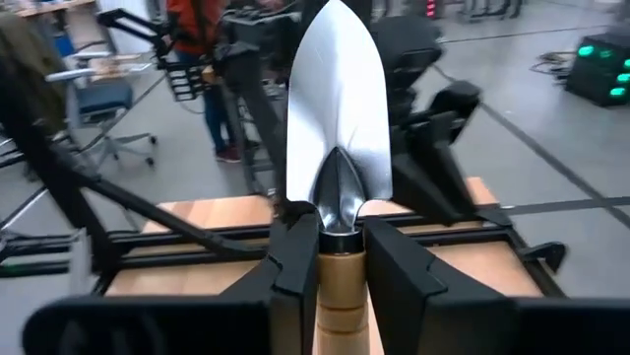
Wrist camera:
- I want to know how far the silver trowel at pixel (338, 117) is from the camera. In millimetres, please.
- 103 mm.
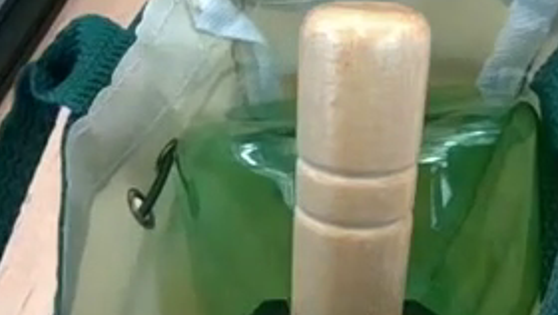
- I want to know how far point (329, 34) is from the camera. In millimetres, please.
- 81 mm.
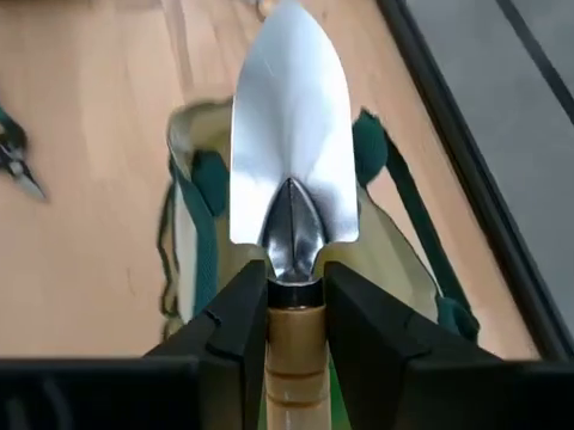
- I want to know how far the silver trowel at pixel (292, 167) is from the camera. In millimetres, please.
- 103 mm.
